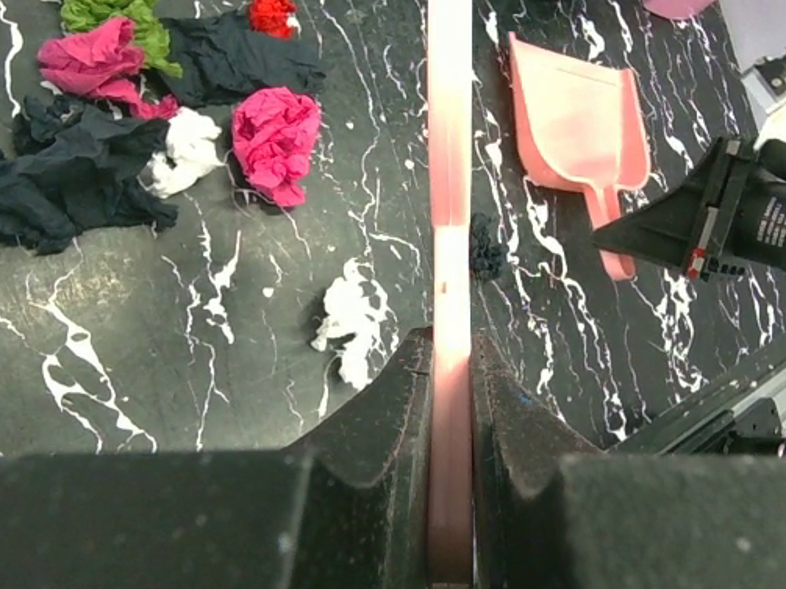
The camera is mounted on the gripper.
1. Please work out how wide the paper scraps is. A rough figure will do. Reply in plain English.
For the paper scraps, the width is 4 cm.
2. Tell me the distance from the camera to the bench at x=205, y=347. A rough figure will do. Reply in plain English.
From the viewpoint of this photo, the bench is 33 cm away.
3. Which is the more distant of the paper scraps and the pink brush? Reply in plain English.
From the camera's viewpoint, the farther of the paper scraps and the pink brush is the paper scraps.
